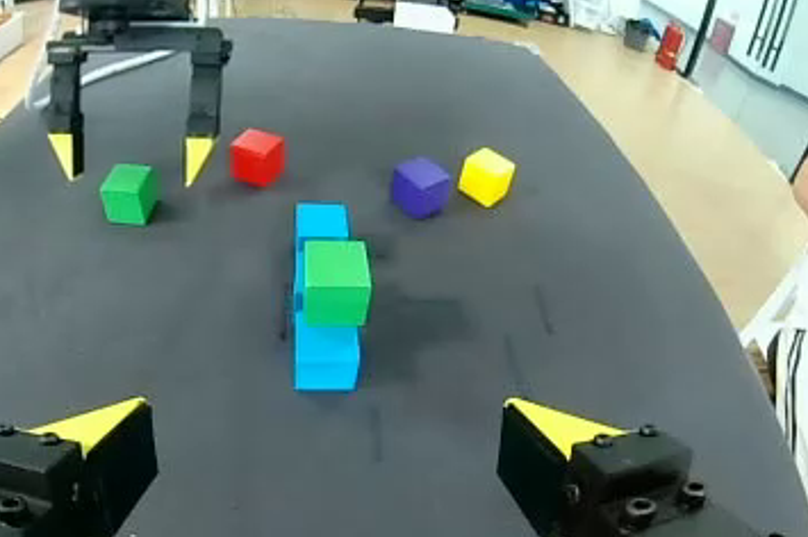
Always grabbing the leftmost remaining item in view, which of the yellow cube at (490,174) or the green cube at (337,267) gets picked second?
the yellow cube
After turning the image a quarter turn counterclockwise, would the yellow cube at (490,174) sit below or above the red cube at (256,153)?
above
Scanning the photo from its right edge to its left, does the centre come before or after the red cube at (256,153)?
before
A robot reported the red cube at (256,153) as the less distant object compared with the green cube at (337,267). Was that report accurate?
no
